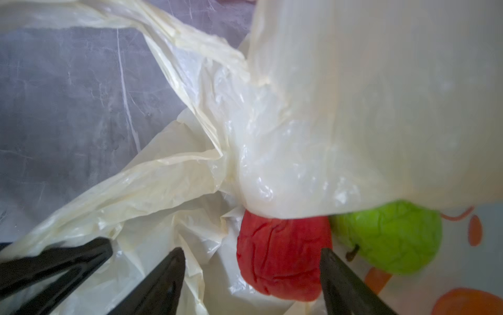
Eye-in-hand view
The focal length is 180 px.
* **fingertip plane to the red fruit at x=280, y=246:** 1.0 centimeters.
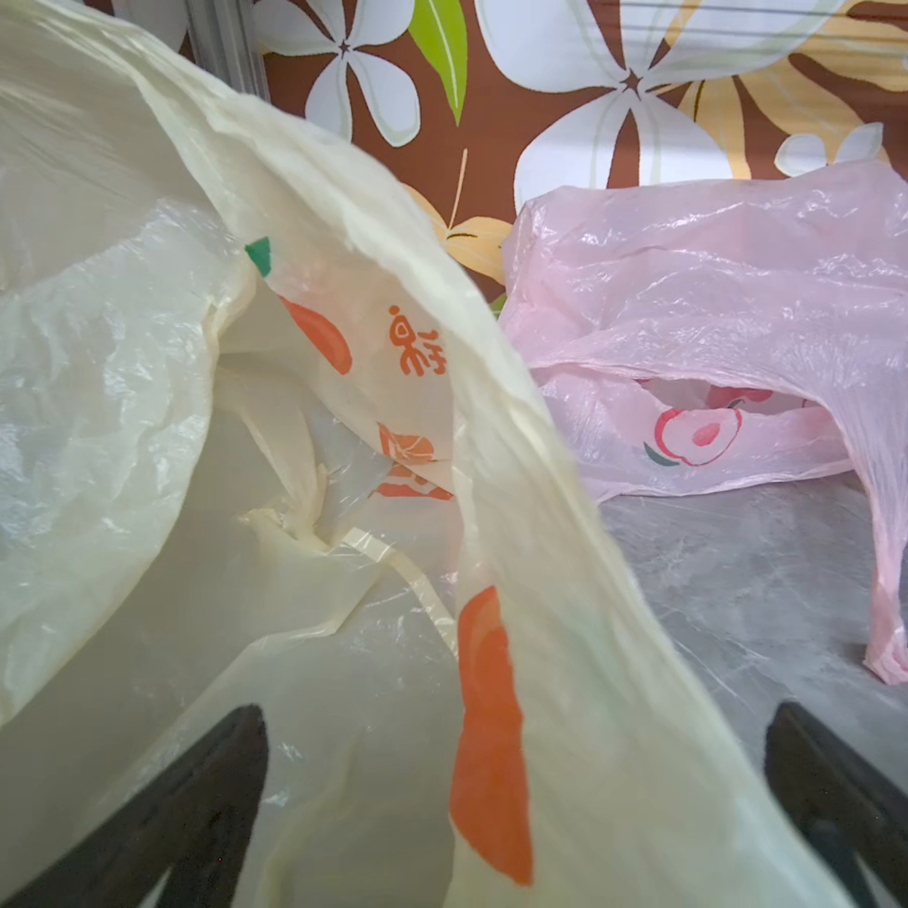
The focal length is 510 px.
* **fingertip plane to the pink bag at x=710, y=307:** 27.5 centimeters.
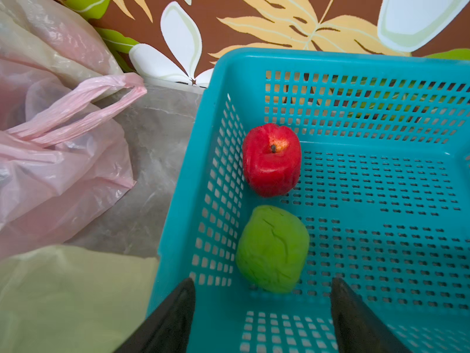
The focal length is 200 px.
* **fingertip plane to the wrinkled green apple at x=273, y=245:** 6.3 centimeters.
